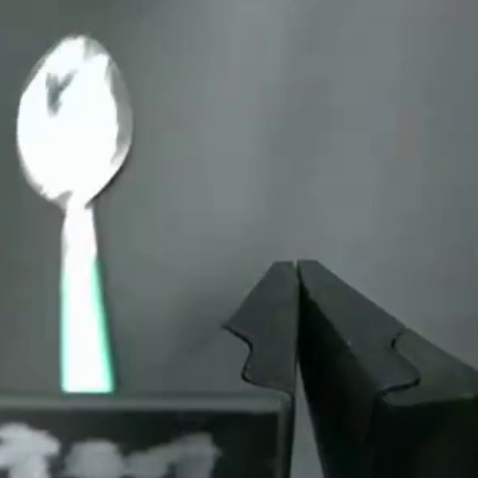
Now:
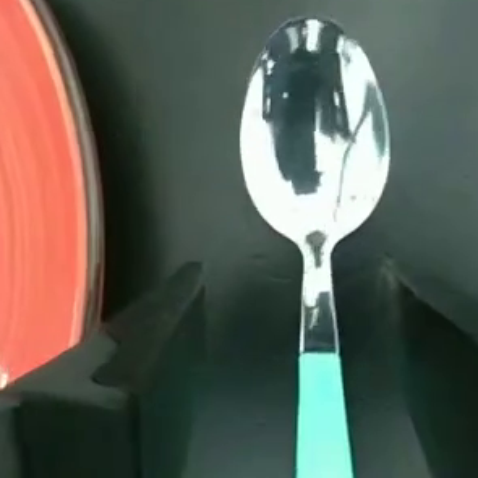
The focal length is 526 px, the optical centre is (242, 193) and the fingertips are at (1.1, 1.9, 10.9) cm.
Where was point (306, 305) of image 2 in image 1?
[65, 245]
